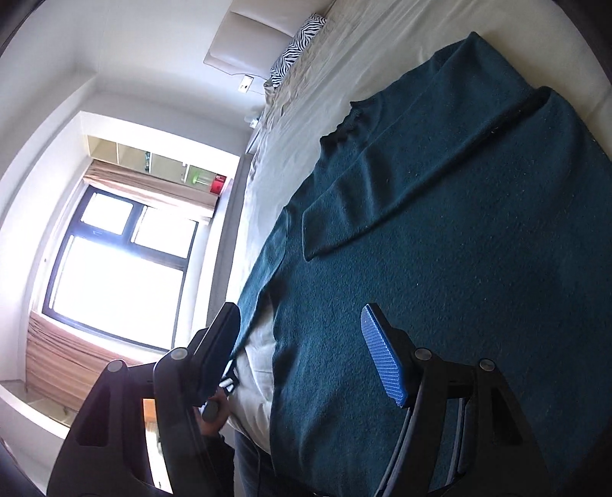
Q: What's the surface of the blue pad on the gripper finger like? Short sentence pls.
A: It's covered in fine ridges or a small repeating texture.
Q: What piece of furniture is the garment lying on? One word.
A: Bed
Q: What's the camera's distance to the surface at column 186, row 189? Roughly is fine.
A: I'd estimate 260 centimeters.
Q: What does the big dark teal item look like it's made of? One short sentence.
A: It looks like a soft knitted fabric.
